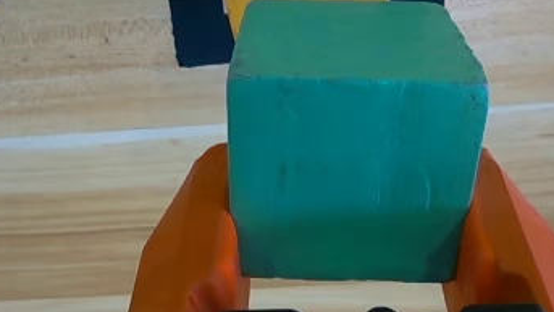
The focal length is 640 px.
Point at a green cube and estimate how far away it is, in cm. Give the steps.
Location: (354, 138)
Opposite edges: (229, 132), (484, 137)
Size in the image = √((484 − 229)² + (137 − 132)²) = 255 px
True size ≈ 4.0 cm
Depth = focal length × true size / size in the image = 640 × 4.0 / 255 = 10.0 cm
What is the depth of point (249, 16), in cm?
11.8
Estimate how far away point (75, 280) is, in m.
0.305
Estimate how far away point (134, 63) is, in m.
0.247
